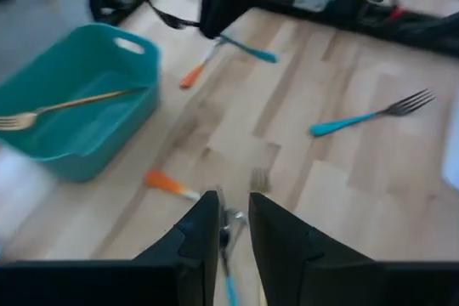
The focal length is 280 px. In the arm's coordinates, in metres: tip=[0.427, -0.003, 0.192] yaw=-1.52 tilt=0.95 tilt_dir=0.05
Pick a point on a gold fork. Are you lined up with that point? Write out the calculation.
Gold fork: pixel (14, 122)
Where the gripper would land if lowered vertically: (219, 287)
Error right in the picture ≈ -0.239 m
Error up in the picture ≈ 0.165 m
Picture right, in the arm's axes = (cos(yaw), sin(yaw)) = (cos(-1.52), sin(-1.52)) = (0.051, -0.999)
Picture up, in the arm's axes = (-sin(yaw), cos(yaw)) = (0.999, 0.051)
Move = error right × picture right + error up × picture up = -0.239 × (0.051, -0.999) + 0.165 × (0.999, 0.051) = (0.153, 0.247) m
Goal = tip + move = (0.427, -0.003) + (0.153, 0.247) = (0.580, 0.244) m
Distance to move = √(0.153² + 0.247²) = 0.291 m
Lined up (within 0.02 m)? 0.291 ≥ 0.02, so no
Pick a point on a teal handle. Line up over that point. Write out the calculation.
Teal handle: pixel (320, 128)
Where the gripper would land if lowered vertically: (219, 287)
Error right in the picture ≈ 0.139 m
Error up in the picture ≈ 0.192 m
Picture right, in the arm's axes = (cos(yaw), sin(yaw)) = (cos(-1.52), sin(-1.52)) = (0.051, -0.999)
Picture up, in the arm's axes = (-sin(yaw), cos(yaw)) = (0.999, 0.051)
Move = error right × picture right + error up × picture up = 0.139 × (0.051, -0.999) + 0.192 × (0.999, 0.051) = (0.199, -0.129) m
Goal = tip + move = (0.427, -0.003) + (0.199, -0.129) = (0.626, -0.132) m
Distance to move = √(0.199² + (-0.129)²) = 0.237 m
Lined up before moving (within 0.02 m)? 0.237 ≥ 0.02, so no
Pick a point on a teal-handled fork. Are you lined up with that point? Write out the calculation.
Teal-handled fork: pixel (413, 102)
Where the gripper would land if lowered vertically: (219, 287)
Error right in the picture ≈ 0.281 m
Error up in the picture ≈ 0.238 m
Picture right, in the arm's axes = (cos(yaw), sin(yaw)) = (cos(-1.52), sin(-1.52)) = (0.051, -0.999)
Picture up, in the arm's axes = (-sin(yaw), cos(yaw)) = (0.999, 0.051)
Move = error right × picture right + error up × picture up = 0.281 × (0.051, -0.999) + 0.238 × (0.999, 0.051) = (0.252, -0.269) m
Goal = tip + move = (0.427, -0.003) + (0.252, -0.269) = (0.679, -0.272) m
Distance to move = √(0.252² + (-0.269)²) = 0.369 m
Lined up (within 0.02 m)? 0.369 ≥ 0.02, so no
